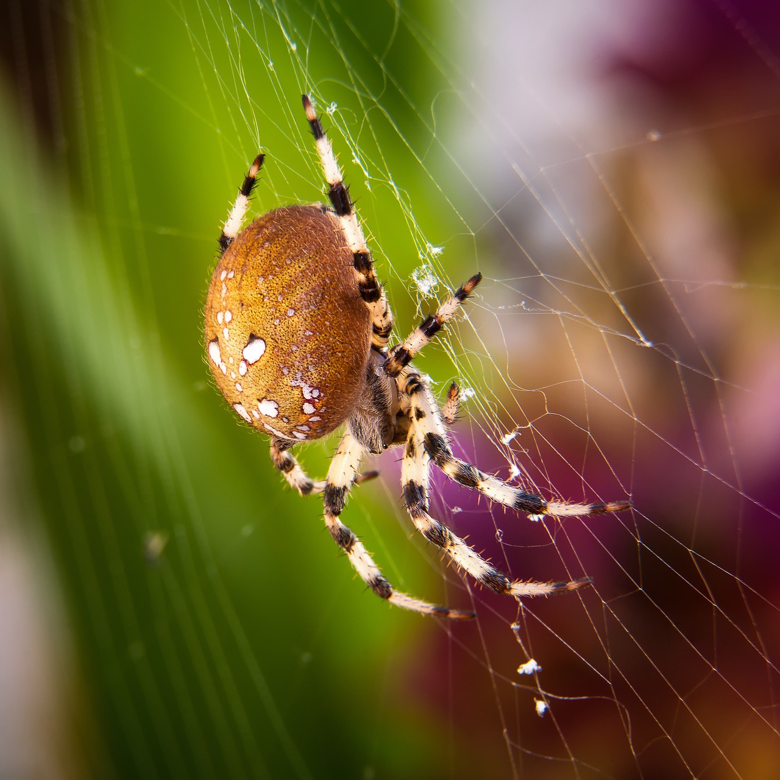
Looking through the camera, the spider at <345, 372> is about 4.5 centimetres away.
